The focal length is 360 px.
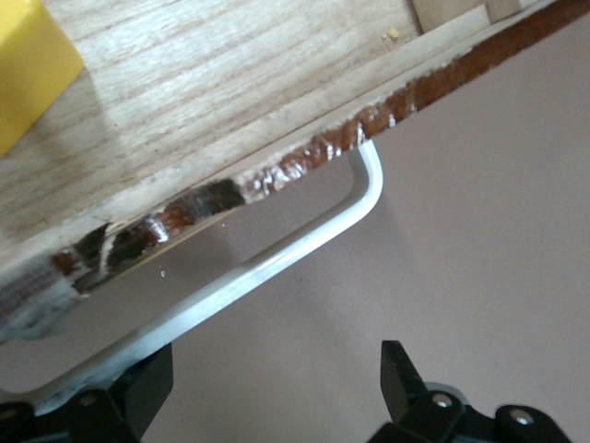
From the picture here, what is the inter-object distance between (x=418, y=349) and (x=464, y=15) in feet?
0.873

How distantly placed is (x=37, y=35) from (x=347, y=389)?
302 millimetres

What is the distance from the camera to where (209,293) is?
13.6cm

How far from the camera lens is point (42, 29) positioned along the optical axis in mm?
126

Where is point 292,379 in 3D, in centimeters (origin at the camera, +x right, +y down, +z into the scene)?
(-0.4, 12.4, 28.7)

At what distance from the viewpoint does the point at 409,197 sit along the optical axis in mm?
312

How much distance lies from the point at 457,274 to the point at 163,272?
256 millimetres

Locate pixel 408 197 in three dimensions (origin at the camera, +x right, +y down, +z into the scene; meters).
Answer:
(0.097, -0.025, 0.312)

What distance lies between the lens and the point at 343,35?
213mm

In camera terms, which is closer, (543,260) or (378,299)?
(378,299)

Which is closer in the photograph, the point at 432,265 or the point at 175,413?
the point at 175,413

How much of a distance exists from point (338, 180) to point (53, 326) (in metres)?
0.228

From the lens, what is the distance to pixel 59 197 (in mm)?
174

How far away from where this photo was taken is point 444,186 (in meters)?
0.323

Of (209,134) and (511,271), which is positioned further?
(511,271)

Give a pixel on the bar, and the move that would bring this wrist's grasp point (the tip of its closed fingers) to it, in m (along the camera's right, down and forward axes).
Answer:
(304,249), offset (0.013, -0.052, -0.018)

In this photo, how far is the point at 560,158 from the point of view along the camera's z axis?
1.189 feet

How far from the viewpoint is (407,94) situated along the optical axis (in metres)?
0.107
